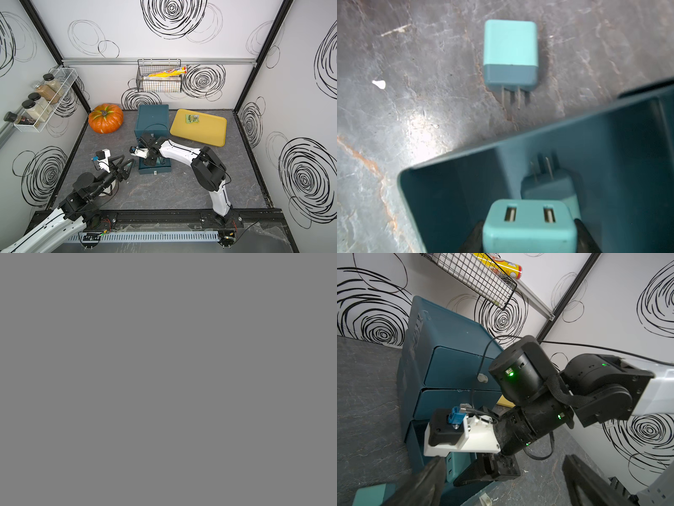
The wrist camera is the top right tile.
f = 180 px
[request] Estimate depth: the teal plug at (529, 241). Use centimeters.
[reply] 7.2 cm
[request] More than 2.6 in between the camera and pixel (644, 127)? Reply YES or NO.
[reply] YES
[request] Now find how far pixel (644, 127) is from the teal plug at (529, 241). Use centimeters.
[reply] 14.5 cm
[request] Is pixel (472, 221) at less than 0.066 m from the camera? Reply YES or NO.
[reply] NO
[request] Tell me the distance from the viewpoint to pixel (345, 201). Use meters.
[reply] 0.167 m
